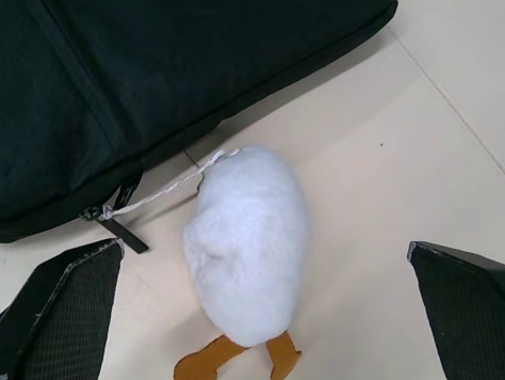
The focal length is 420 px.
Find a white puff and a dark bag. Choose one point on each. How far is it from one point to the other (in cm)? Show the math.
White puff: at (246, 236), depth: about 17.8 cm
Dark bag: at (47, 81), depth: about 18.7 cm
Difference across the image: about 11.3 cm
Depth difference = 18.7 - 17.8 = 0.9 cm
Straight-line distance = sqrt(difference across the image^2 + depth difference^2) = sqrt(11.3^2 + 0.9^2) = 11.3 cm
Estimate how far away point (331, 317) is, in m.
0.22
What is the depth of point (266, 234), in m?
0.18
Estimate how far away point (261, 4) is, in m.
0.23
